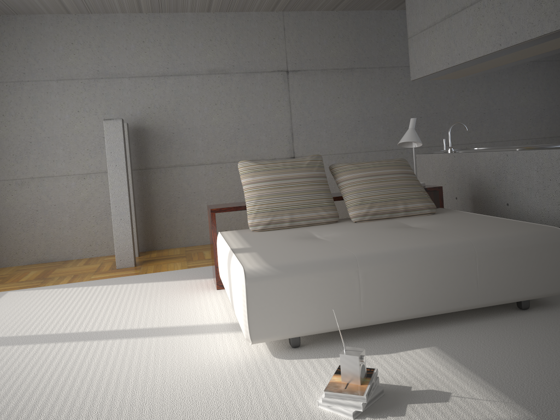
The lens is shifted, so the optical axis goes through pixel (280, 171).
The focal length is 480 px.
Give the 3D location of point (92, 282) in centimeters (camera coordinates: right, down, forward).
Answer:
(-190, 113, 490)

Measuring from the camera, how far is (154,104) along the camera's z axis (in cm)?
642

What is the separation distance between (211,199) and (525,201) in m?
3.87

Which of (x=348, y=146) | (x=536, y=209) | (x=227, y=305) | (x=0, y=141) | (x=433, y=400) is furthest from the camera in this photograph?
(x=348, y=146)

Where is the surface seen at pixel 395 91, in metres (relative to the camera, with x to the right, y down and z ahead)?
(1.71, -1.19, 7.16)

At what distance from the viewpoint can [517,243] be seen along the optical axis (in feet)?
10.0

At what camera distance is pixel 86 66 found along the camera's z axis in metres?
6.23

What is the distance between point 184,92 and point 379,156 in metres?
2.95

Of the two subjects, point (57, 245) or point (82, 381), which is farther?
point (57, 245)

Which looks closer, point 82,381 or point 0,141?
point 82,381

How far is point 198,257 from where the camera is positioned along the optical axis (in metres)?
5.73

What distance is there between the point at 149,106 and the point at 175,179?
102cm

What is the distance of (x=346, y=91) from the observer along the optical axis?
6997 millimetres

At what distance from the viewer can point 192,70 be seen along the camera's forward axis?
6.52 m

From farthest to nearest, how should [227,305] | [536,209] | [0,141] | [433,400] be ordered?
[0,141] > [536,209] > [227,305] > [433,400]

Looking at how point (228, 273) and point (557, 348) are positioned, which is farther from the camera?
point (228, 273)

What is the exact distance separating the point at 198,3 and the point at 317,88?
6.55ft

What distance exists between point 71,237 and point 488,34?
5.40m

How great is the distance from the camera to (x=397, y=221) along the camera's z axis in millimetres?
3995

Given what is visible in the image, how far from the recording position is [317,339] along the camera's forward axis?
2951 mm

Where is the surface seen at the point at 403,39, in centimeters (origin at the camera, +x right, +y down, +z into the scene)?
(184, -196, 718)

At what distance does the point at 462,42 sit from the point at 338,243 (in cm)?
303

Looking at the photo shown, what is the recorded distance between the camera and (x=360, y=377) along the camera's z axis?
7.01 ft
